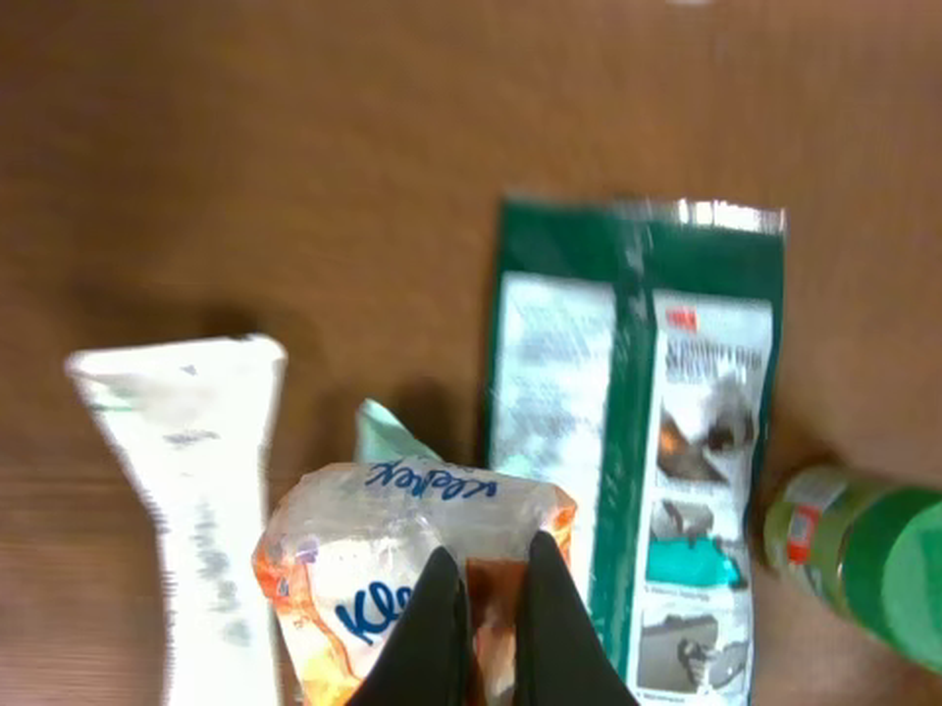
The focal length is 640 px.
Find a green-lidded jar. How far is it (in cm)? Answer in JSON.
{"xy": [915, 557], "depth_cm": 23.5}
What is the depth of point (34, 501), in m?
0.283
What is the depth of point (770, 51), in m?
0.327
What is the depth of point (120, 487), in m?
0.287
